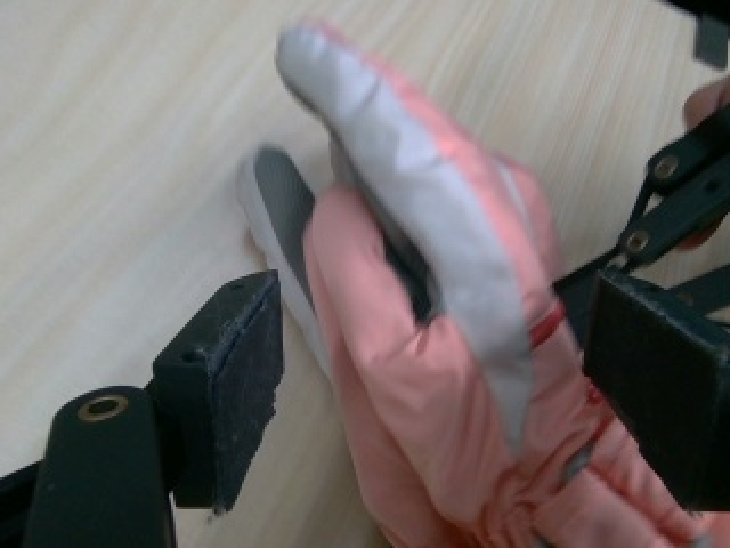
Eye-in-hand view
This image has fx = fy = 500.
How far away does the glove at (445, 343) sit from the point where this was shot? No need to be exact. Tell me briefly.
Answer:
That's 100 mm.
Camera-to-pixel (320, 188) range? No need to be exact. Tell me briefly.
Answer:
About 213 mm from the camera.
depth of pixel (619, 250)
No need to be exact. Tell me briefly.
Answer:
135 mm, roughly.
